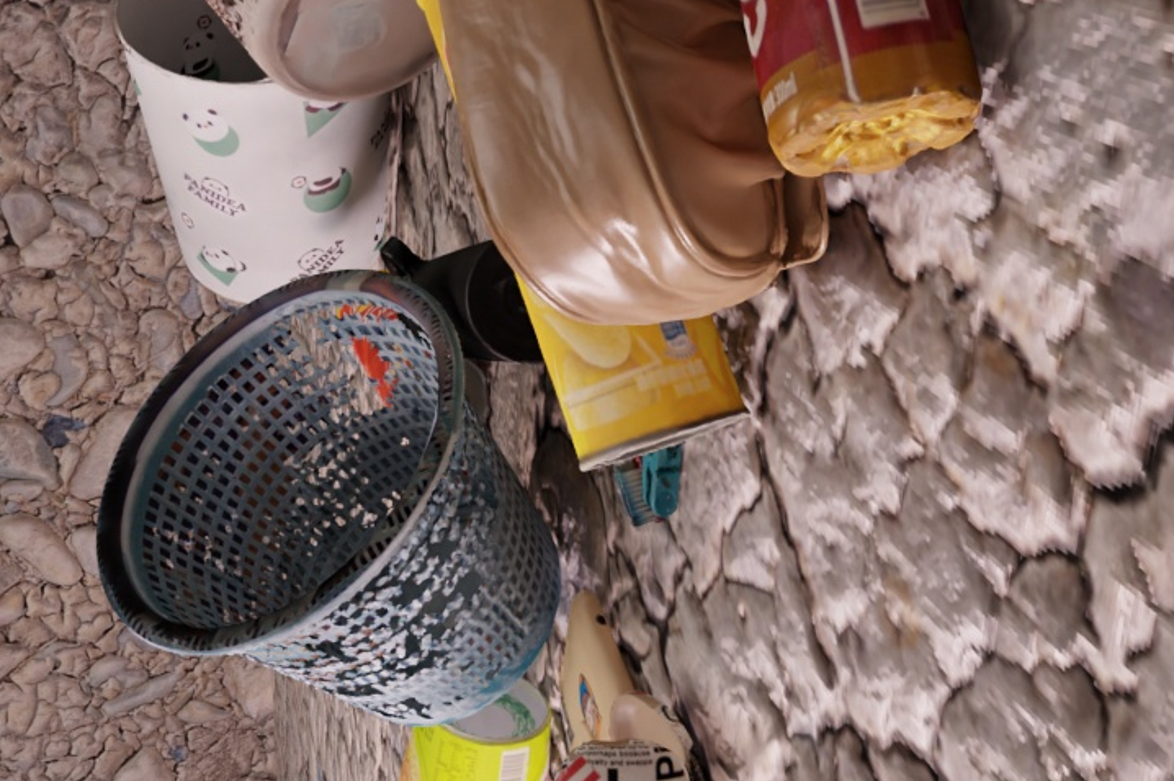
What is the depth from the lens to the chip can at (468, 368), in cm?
109.2
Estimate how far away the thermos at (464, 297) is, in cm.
86.4
